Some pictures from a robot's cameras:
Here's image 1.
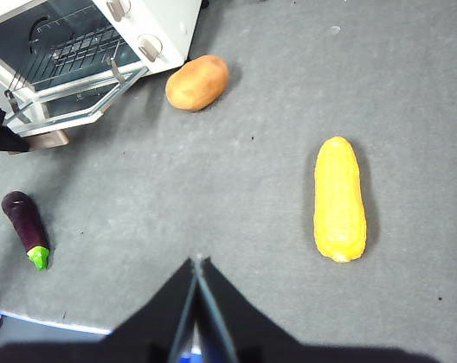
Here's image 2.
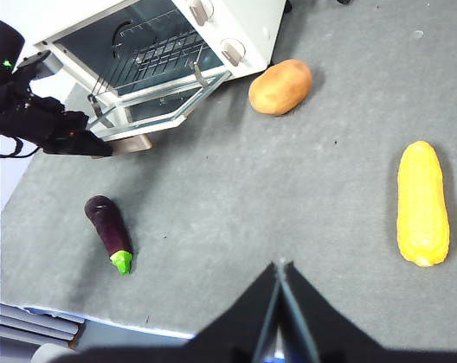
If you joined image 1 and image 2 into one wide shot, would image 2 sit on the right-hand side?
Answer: No
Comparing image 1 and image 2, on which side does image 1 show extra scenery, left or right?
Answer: Right
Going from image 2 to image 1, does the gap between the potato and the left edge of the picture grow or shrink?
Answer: Shrink
